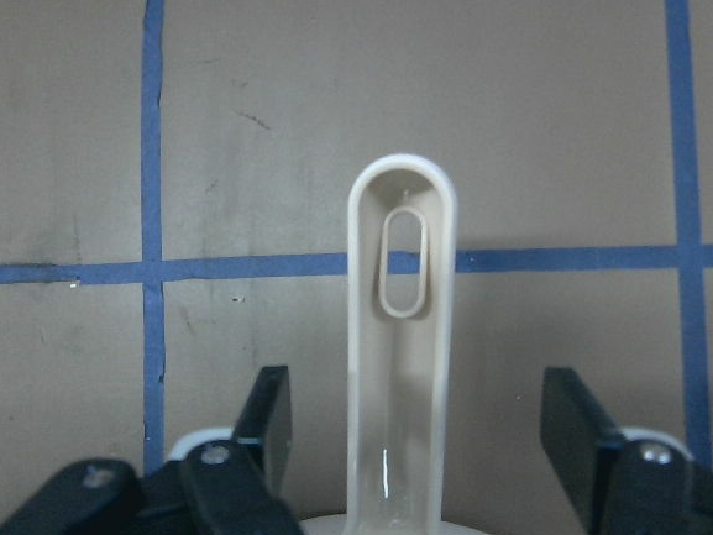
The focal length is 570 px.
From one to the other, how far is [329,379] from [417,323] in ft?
0.231

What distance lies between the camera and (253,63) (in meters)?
0.274

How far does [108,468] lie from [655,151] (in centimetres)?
23.7

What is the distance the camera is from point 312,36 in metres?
0.271

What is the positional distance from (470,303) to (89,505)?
181 mm

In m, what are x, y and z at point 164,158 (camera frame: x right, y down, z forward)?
(-0.092, -0.052, 0.277)

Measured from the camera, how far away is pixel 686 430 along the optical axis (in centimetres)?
22.8

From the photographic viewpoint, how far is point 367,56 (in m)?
0.265

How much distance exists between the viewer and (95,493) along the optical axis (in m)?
0.095

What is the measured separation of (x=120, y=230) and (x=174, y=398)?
0.277 feet

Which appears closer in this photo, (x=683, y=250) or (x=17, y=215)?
(x=683, y=250)

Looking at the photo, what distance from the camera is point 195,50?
0.918 ft

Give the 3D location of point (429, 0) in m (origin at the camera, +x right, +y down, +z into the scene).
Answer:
(0.034, -0.124, 0.263)

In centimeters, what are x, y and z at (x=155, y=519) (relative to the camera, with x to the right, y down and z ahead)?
(-3.5, 4.4, 10.0)

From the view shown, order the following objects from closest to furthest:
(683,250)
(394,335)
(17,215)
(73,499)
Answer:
(73,499) → (394,335) → (683,250) → (17,215)

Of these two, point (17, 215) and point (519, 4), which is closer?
point (519, 4)

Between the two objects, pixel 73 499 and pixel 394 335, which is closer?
pixel 73 499

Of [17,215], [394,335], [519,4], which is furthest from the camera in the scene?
[17,215]

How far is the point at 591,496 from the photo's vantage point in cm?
11.4

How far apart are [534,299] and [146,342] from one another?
0.583ft

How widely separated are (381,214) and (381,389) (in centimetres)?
6.1

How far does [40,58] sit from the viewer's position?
29.5 centimetres

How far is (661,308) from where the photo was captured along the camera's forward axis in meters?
0.234
